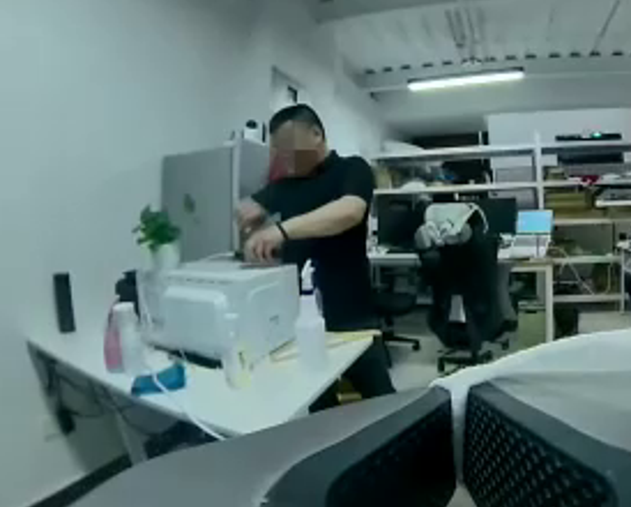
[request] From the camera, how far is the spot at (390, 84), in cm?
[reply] I'd say 371.0 cm.
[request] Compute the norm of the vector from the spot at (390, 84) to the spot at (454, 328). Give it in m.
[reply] It's about 3.047 m.
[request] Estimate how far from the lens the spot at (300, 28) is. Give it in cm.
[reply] 233.5 cm or so.
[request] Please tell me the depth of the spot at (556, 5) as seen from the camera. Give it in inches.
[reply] Its depth is about 73.8 in.
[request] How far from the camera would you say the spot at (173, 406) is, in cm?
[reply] Maybe 81.7 cm.
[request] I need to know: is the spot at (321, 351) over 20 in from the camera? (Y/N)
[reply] Y.
